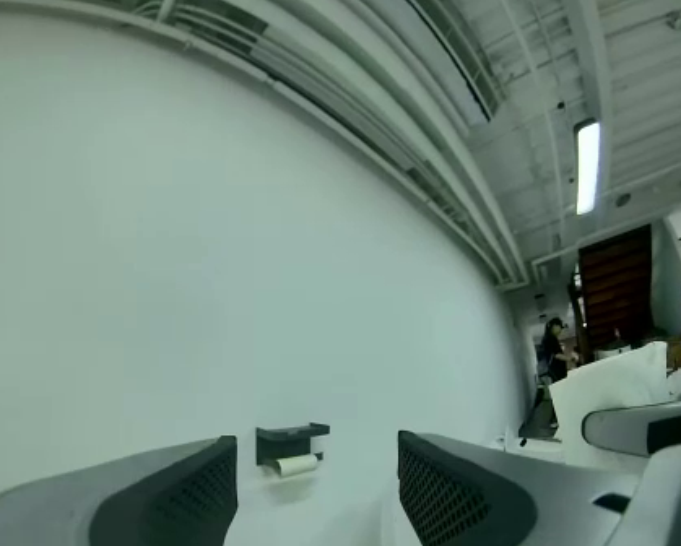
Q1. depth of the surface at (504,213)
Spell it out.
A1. Eight feet.

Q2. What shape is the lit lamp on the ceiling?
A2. It is a long, narrow rectangle.

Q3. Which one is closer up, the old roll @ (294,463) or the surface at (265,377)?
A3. The old roll @ (294,463).

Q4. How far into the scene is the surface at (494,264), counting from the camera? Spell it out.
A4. Ten feet.

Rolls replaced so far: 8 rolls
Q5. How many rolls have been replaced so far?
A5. So far, 8 rolls have been replaced.

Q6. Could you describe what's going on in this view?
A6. The camera faces a large, pale wall in an indoor space, with a dark holder and a light roll low on the wall between two gripper fingers. Pipes run along the top of the wall beneath a white ceiling with a lit lamp. Off to the right, a person in dark clothes stands in the background.

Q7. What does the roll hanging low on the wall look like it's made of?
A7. Probably paper

